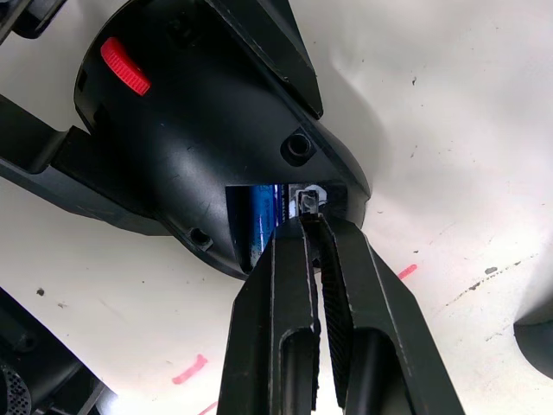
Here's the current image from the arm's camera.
In this photo, of pixel 425,14 and pixel 128,396, the more distant one is pixel 128,396.
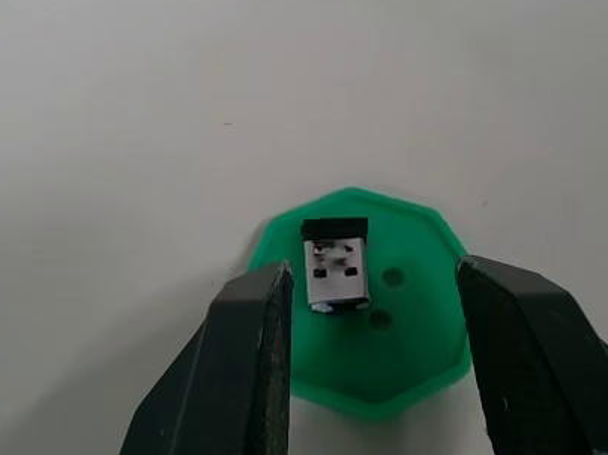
In this photo, of pixel 353,397 and pixel 239,412, the more distant one is pixel 353,397.
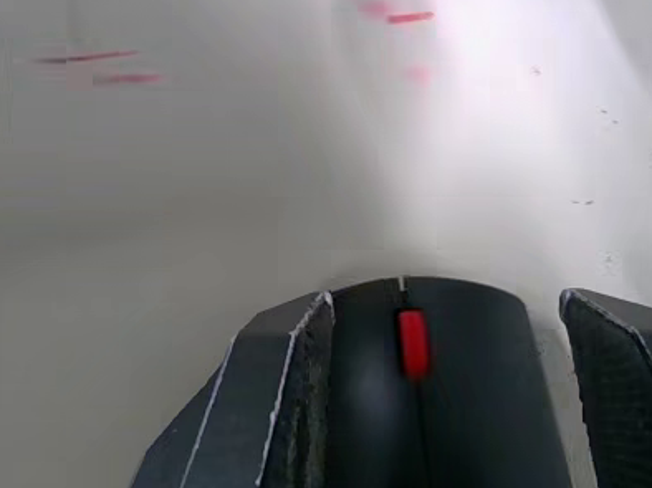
In this photo, of pixel 556,73 and pixel 583,298, the more distant one is pixel 556,73.
